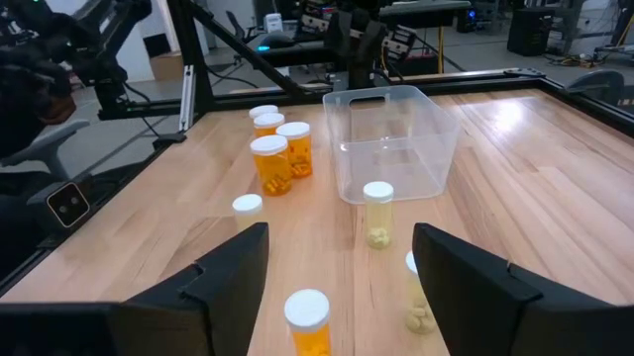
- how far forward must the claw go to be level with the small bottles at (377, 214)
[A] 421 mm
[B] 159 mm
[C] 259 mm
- [B] 159 mm
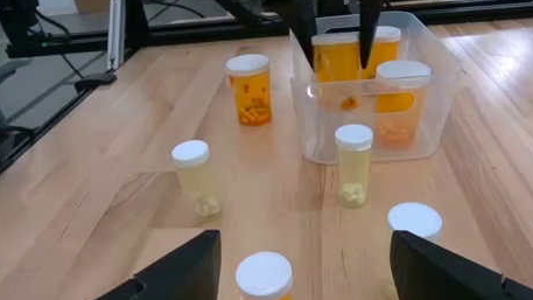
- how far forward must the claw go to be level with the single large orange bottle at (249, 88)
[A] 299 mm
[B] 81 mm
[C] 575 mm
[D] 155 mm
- [A] 299 mm
